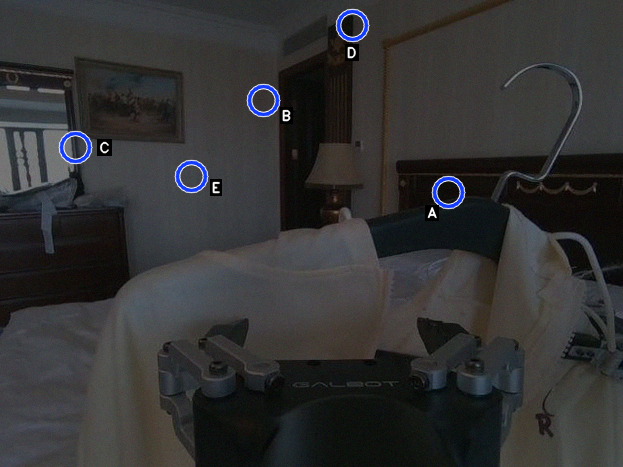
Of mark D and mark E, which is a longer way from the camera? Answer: Mark E.
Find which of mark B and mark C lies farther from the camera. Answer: Mark B.
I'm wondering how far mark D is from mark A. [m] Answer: 1.6 meters.
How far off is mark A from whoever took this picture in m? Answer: 2.2 meters.
